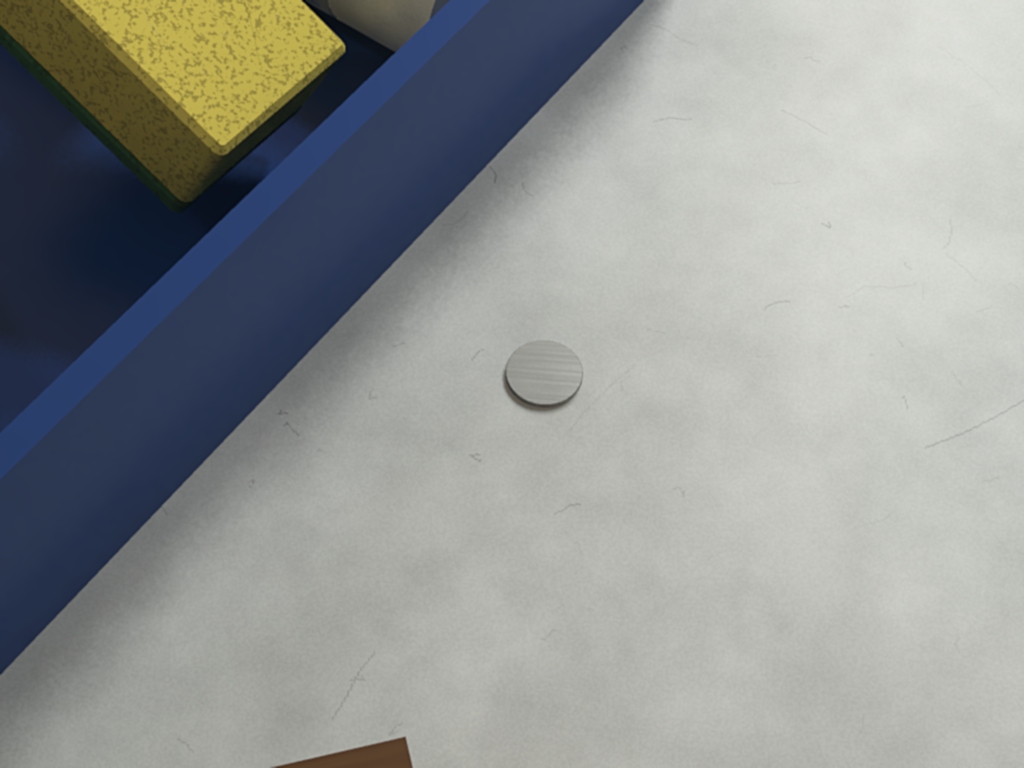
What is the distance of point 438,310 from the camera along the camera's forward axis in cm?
54.5

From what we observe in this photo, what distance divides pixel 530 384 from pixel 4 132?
0.635ft

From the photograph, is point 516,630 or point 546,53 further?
point 546,53

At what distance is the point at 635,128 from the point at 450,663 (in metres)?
0.199

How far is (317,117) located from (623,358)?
0.437ft

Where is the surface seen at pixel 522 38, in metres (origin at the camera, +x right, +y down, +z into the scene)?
(0.003, -0.106, 0.547)

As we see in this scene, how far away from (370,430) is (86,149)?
140 mm

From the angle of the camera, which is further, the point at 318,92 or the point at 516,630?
the point at 318,92

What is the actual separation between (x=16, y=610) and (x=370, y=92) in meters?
0.169

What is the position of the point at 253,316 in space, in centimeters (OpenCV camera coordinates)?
(-7.2, -1.9, 49.2)

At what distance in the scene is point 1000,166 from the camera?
0.582 m

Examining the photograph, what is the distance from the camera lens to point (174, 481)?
505 millimetres

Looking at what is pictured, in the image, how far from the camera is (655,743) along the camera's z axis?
1.548 feet

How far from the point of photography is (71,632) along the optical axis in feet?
1.590

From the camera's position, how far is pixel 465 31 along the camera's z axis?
20.08 inches

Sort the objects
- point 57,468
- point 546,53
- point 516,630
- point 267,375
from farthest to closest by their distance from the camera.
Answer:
point 546,53 → point 267,375 → point 516,630 → point 57,468

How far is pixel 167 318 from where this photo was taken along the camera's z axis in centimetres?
45.2

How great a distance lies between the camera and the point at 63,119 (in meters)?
0.578

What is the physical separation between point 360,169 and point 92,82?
8.1cm

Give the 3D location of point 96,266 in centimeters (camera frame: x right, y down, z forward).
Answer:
(-12.8, -3.6, 54.7)

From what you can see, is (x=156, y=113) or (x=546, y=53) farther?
(x=546, y=53)

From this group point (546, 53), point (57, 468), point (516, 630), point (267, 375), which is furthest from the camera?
point (546, 53)

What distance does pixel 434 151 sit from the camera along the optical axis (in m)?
0.536
